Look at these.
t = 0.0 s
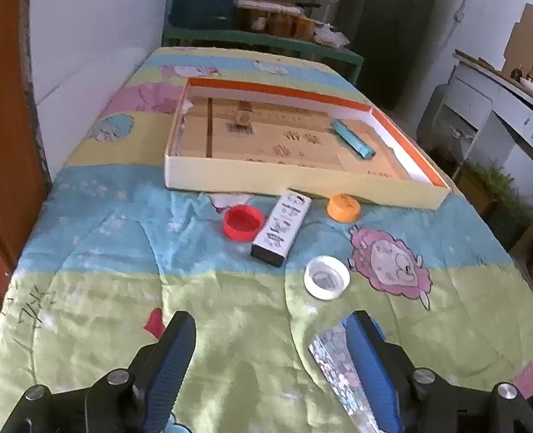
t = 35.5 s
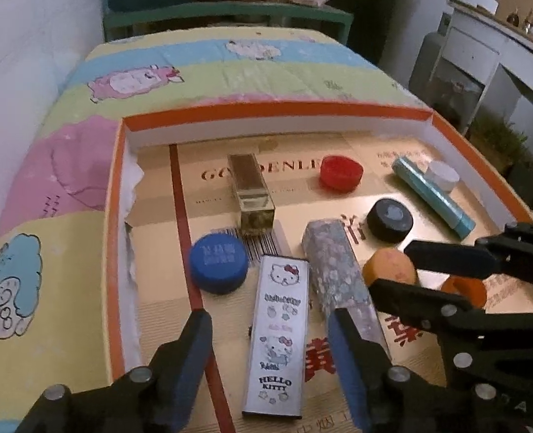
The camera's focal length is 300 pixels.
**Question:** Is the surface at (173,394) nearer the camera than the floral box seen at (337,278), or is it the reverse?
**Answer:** the surface at (173,394)

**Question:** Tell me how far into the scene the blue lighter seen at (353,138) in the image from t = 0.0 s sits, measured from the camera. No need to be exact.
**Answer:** ~375 mm

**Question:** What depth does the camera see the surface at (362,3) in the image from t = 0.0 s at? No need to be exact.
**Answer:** ~1673 mm

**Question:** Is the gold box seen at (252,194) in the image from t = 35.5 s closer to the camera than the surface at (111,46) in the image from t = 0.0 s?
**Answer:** yes

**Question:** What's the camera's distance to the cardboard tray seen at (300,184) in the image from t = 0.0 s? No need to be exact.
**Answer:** ~266 mm

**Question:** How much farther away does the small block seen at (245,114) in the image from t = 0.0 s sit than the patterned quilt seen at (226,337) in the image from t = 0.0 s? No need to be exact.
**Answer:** ~195 mm

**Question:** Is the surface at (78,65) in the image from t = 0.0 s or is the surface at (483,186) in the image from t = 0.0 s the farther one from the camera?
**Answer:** the surface at (483,186) in the image from t = 0.0 s

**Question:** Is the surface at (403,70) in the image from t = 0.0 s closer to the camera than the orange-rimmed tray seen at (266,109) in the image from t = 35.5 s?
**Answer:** no

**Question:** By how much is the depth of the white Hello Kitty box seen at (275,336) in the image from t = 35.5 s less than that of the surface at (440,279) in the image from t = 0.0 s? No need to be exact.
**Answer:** 111 mm

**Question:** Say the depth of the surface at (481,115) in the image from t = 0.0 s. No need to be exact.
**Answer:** ~1138 mm

